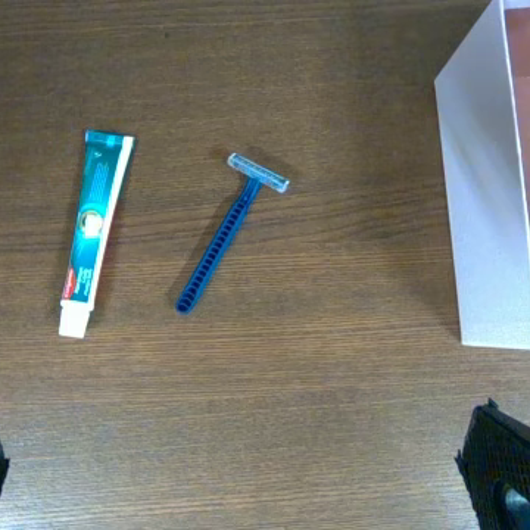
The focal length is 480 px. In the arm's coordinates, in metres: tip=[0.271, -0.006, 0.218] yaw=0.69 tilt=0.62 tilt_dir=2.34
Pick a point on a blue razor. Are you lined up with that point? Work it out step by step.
Blue razor: at (259, 175)
Where the gripper would land if lowered straight down: (253, 373)
Gap right in the picture ≈ 0.004 m
Gap up in the picture ≈ 0.132 m
Picture right, in the arm's axes = (cos(yaw), sin(yaw)) = (cos(0.69), sin(0.69)) = (0.771, 0.637)
Picture up, in the arm's axes = (-sin(yaw), cos(yaw)) = (-0.637, 0.771)
Move = gap right × picture right + gap up × picture up = 0.004 × (0.771, 0.637) + 0.132 × (-0.637, 0.771) = (-0.081, 0.104) m
Goal = tip + move = (0.271, -0.006) + (-0.081, 0.104) = (0.190, 0.098) m
Distance to move = √((-0.081)² + 0.104²) = 0.132 m
Lined up (within 0.02 m)? 0.132 ≥ 0.02, so no
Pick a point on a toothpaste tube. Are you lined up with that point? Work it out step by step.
Toothpaste tube: at (109, 146)
Where the gripper would land if lowered straight down: (253, 373)
Gap right in the picture ≈ -0.103 m
Gap up in the picture ≈ 0.156 m
Picture right, in the arm's axes = (cos(yaw), sin(yaw)) = (cos(0.69), sin(0.69)) = (0.771, 0.637)
Picture up, in the arm's axes = (-sin(yaw), cos(yaw)) = (-0.637, 0.771)
Move = gap right × picture right + gap up × picture up = -0.103 × (0.771, 0.637) + 0.156 × (-0.637, 0.771) = (-0.179, 0.055) m
Goal = tip + move = (0.271, -0.006) + (-0.179, 0.055) = (0.092, 0.049) m
Distance to move = √((-0.179)² + 0.055²) = 0.187 m
Lined up (within 0.02 m)? 0.187 ≥ 0.02, so no
